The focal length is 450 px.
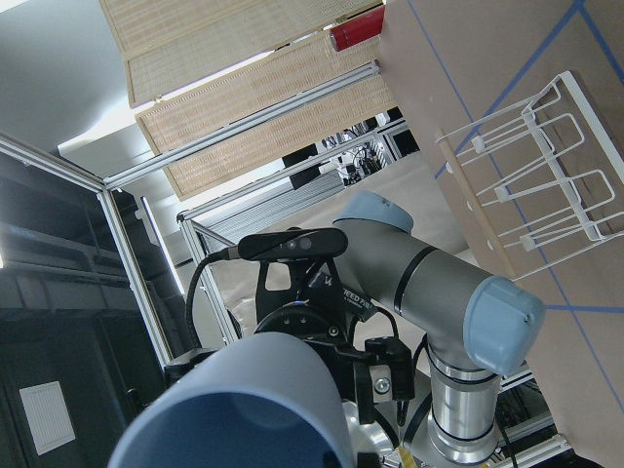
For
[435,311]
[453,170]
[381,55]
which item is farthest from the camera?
[381,55]

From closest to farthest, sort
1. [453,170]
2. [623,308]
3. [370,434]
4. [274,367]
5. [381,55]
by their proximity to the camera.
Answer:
[274,367]
[370,434]
[453,170]
[623,308]
[381,55]

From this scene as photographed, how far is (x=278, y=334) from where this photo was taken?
0.21 metres

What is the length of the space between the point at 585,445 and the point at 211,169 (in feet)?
5.19

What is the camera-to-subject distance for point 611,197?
2.021 feet

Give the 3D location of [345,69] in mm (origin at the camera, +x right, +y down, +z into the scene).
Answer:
(135, -661, 1826)

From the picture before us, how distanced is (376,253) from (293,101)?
3.315 feet

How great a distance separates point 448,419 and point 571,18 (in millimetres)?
500

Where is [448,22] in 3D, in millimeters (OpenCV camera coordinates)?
(257, -398, 852)

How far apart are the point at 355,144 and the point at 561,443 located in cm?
133.3

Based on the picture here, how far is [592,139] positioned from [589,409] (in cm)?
68.7

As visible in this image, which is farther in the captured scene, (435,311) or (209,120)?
(209,120)

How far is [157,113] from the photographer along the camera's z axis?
1.83 m

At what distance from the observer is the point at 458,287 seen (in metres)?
0.39

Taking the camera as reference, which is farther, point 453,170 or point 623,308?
point 623,308

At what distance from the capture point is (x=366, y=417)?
0.881ft

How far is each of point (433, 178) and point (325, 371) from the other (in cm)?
183.4

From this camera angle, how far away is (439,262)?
41.5 cm

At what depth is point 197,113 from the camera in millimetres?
1832

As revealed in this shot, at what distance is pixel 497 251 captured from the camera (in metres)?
0.63

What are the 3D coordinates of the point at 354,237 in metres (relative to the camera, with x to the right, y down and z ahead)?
(0.042, 0.005, 0.449)

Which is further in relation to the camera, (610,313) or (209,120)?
(209,120)

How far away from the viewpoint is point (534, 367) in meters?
1.21
